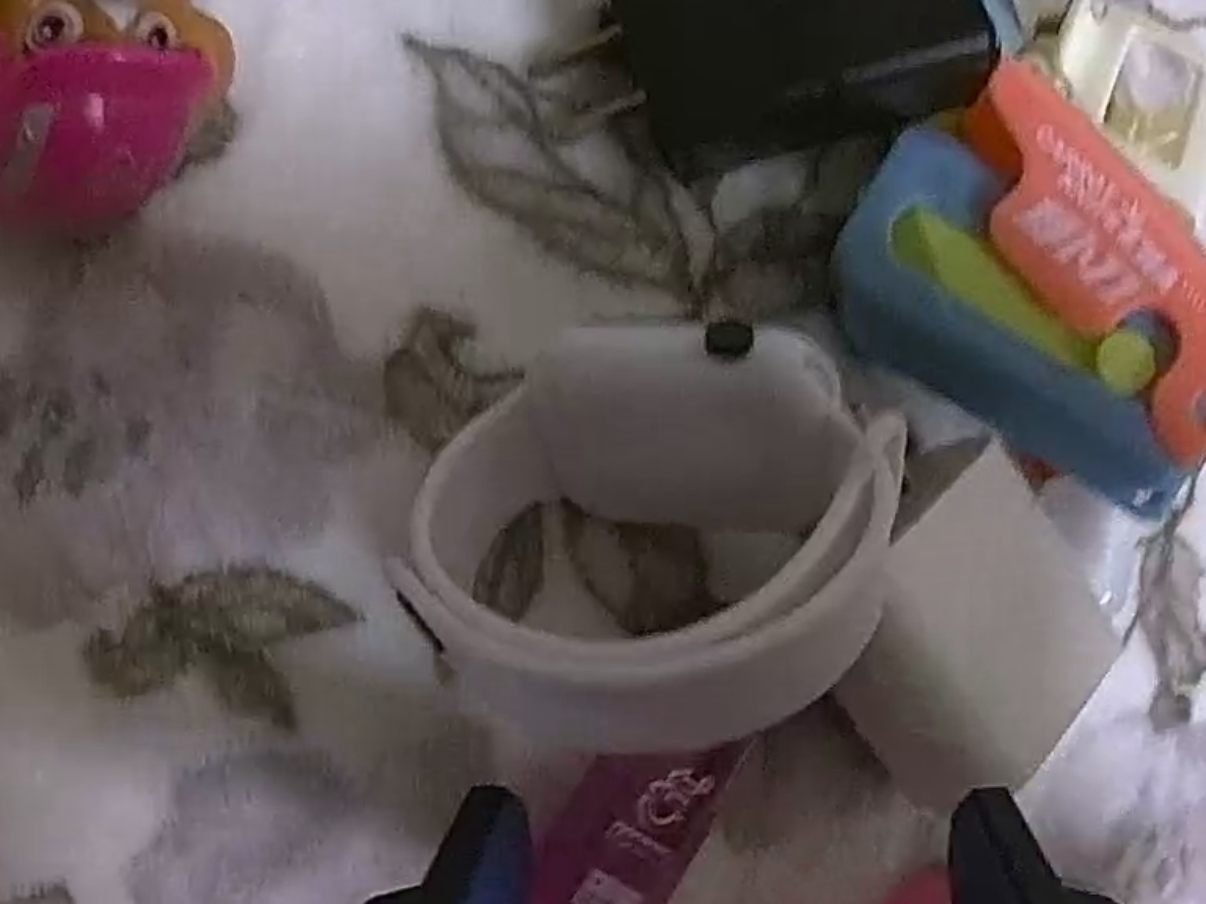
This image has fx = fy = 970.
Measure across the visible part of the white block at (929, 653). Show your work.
Actual size ~ 4.3 cm
Opposite edges: (847, 715), (1072, 548)
Size in pixels = sqrt((1072 - 847)**2 + (715 - 548)**2) = 280 px
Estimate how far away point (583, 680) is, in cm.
9.8
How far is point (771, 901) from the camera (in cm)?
14.6
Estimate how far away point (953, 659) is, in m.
0.13
